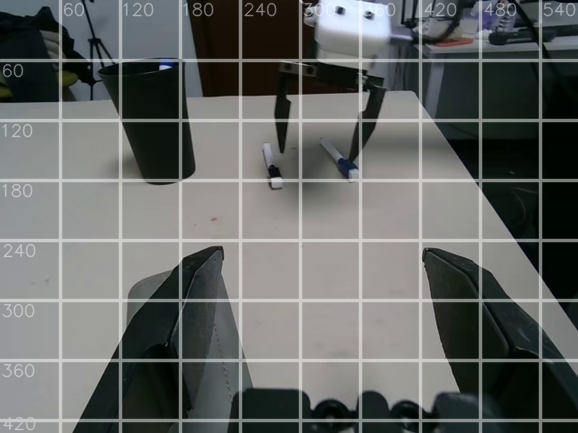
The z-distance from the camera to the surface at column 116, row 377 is 67 millimeters.
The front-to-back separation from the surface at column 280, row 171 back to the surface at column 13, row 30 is 850 millimeters.
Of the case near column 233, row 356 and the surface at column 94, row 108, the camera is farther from the surface at column 94, row 108.
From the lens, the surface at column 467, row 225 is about 291 millimeters away.
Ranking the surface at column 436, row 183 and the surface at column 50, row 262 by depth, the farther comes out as the surface at column 436, row 183.
